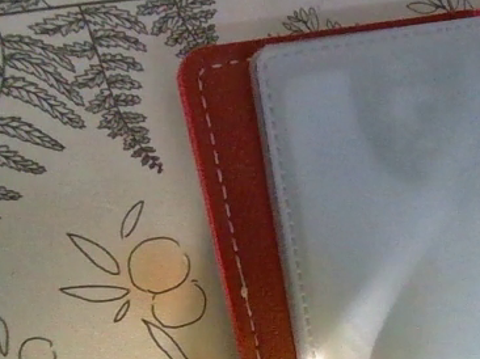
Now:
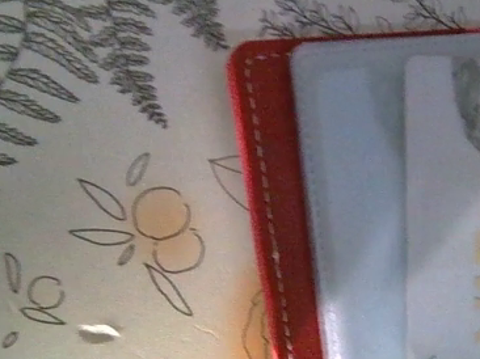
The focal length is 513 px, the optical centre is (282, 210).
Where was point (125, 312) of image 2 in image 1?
out of view
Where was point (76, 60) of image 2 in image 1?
[60, 104]
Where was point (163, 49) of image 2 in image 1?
[155, 85]
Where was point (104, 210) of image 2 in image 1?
[96, 265]
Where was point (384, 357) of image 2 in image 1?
out of view
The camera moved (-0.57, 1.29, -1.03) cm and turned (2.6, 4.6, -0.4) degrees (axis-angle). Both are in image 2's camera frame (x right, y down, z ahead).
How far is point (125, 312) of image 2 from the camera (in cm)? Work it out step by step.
Same point in image 1: out of view, so can't triangulate
Depth ≈ 9.6 cm
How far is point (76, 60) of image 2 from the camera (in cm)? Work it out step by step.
Same point in image 1: (60, 104)
Lens distortion: small
Without the rotation = (60, 104) rotated by (-2.6, -4.6, 0.4) degrees = (12, 123)
Disparity in x = 12 - 76 = -64 px
Pixels from centre = 12 - 282 = -270 px
Depth = (focal length × move right - pixels from centre × move ahead) / disparity = (513 × (-0.57) - (-270) × (-1.03)) / (-64) = (-292.41 - 278.1) / (-64) = -570.51 / (-64) = 8.9 cm
